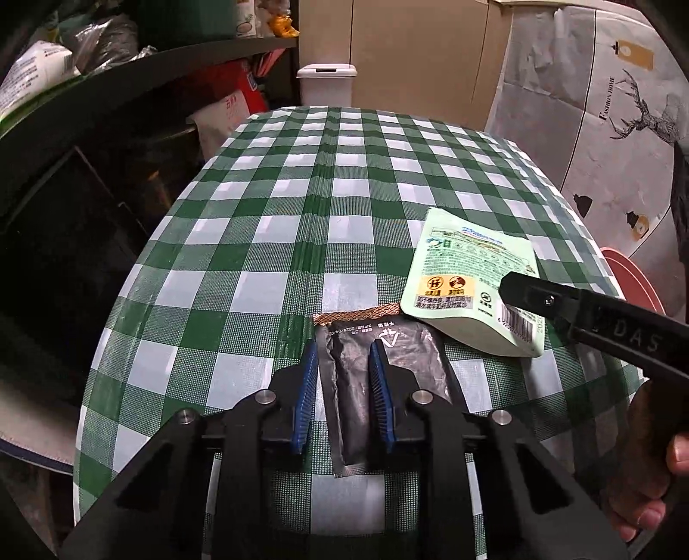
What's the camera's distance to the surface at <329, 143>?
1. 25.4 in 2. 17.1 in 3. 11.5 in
3
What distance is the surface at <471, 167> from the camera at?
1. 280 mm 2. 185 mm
1
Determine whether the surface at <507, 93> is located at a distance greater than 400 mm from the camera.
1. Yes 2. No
1
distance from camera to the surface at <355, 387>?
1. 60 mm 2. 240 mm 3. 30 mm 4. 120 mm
4
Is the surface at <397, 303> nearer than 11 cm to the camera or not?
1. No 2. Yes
1
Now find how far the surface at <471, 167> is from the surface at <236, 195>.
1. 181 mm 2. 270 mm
2
